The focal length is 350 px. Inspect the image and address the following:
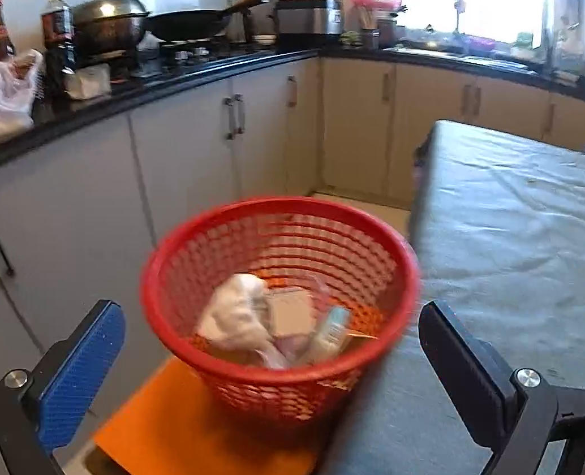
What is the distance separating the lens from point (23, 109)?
1.366 ft

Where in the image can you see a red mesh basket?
(185, 267)

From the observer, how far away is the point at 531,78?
44.74 inches

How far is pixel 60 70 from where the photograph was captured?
567mm

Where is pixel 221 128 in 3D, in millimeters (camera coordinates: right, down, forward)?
(-206, -315, 959)

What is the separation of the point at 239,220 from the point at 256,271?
62 millimetres

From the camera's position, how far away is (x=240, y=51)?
1.208 m

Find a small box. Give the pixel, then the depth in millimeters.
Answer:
[289,312], 281 millimeters

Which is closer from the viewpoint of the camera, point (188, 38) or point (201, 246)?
point (201, 246)

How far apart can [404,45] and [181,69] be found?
1.522 m

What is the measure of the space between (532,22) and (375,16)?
1002 millimetres

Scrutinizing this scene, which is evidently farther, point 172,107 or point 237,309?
point 172,107

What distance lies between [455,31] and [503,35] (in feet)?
1.006

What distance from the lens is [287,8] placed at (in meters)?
1.409

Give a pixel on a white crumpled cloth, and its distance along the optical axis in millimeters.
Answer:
(236, 315), 249 millimeters

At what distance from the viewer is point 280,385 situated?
7.08 inches

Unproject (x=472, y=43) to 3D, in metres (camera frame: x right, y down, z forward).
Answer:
(1.030, -1.043, 1.521)

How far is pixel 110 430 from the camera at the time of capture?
29.1 centimetres

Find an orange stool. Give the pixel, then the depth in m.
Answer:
(196, 453), 0.287 m

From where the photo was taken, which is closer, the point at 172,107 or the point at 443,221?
the point at 443,221

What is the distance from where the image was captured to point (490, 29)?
1517mm
